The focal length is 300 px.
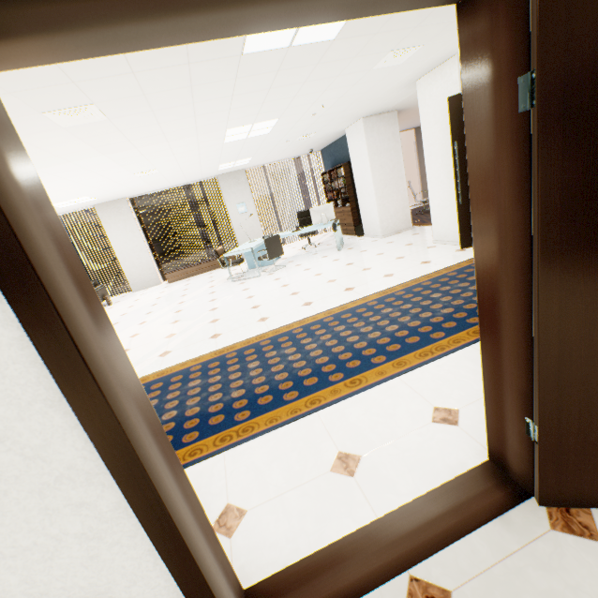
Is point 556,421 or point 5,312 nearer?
point 5,312

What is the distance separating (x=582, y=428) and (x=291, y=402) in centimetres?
185

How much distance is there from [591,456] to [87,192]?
944 cm

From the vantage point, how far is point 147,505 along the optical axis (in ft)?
2.87

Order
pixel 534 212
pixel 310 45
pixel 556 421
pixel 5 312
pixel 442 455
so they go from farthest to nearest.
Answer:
pixel 310 45, pixel 442 455, pixel 556 421, pixel 534 212, pixel 5 312

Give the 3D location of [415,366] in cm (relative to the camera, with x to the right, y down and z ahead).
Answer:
(101, 59, 258)

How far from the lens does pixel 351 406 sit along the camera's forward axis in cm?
234

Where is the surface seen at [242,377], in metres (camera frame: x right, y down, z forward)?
(-0.60, 0.83, 3.16)

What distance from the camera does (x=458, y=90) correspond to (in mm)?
4721

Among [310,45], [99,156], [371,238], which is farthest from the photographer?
[371,238]

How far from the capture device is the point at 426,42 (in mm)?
3813

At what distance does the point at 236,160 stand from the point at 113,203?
4437mm

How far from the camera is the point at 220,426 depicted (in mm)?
2507

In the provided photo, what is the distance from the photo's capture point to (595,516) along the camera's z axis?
131cm

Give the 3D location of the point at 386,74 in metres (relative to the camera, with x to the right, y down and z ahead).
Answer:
(1.35, -3.46, 4.63)

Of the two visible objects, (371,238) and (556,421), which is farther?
(371,238)

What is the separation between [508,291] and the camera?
120 cm

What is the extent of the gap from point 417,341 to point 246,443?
1.83 metres

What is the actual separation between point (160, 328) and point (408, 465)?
16.5ft

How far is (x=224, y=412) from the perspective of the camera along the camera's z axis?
105 inches

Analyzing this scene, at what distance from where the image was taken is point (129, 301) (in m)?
9.05

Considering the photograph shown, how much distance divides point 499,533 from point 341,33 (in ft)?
13.4

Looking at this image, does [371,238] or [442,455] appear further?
[371,238]
